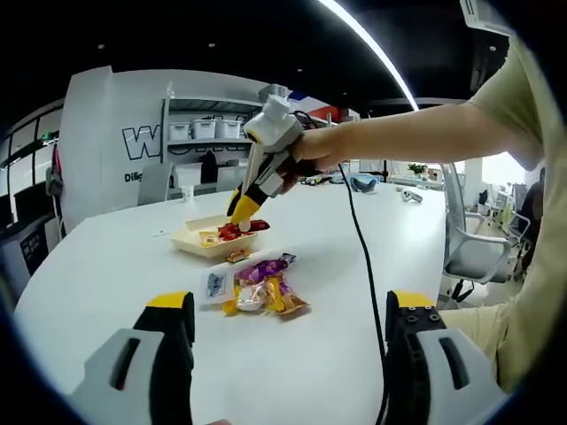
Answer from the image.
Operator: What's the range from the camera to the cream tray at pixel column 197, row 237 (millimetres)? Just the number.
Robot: 411
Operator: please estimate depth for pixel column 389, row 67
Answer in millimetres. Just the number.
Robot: 2120
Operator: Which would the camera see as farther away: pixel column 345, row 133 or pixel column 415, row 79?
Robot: pixel column 415, row 79
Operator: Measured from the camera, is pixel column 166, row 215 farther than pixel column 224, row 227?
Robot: Yes
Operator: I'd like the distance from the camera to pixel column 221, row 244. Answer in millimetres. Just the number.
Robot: 314
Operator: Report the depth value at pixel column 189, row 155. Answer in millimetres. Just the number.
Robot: 2462
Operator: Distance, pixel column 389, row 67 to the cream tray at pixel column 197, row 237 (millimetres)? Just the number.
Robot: 3645
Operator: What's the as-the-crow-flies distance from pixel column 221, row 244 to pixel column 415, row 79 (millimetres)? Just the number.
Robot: 4625
